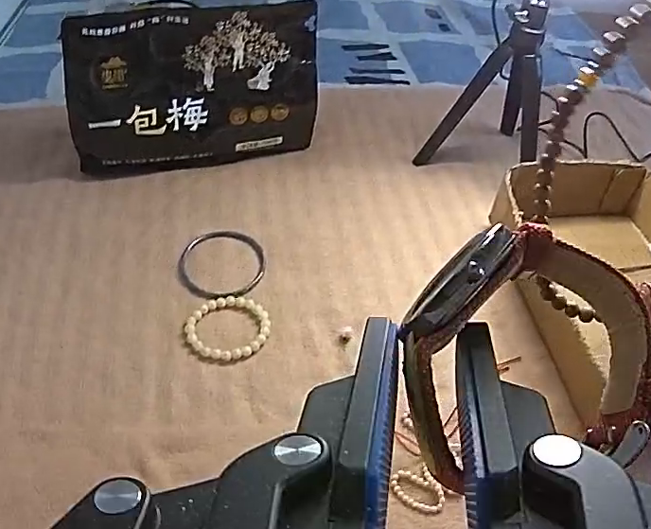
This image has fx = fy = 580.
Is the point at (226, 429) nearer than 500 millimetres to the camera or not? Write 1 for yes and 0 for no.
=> 1
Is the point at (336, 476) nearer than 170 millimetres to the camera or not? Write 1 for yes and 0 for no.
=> 1
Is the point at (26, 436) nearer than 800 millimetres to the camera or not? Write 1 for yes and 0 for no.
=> 1
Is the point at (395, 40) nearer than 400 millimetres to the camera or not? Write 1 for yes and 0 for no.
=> 0
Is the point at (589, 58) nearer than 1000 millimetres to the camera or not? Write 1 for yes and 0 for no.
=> 1
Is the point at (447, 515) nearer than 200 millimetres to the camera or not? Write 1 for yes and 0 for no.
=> 0
